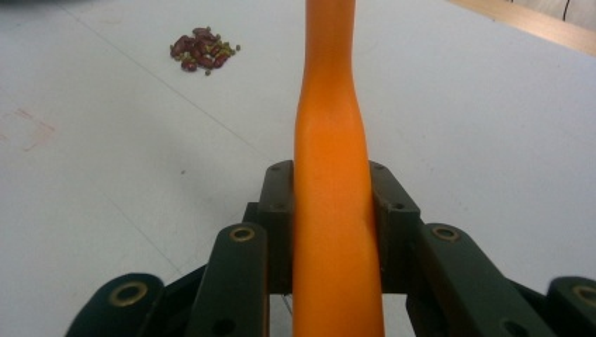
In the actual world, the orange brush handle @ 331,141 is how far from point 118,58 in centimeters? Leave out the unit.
26.3

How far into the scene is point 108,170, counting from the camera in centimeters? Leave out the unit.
20.9

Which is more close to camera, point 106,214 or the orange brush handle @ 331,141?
orange brush handle @ 331,141

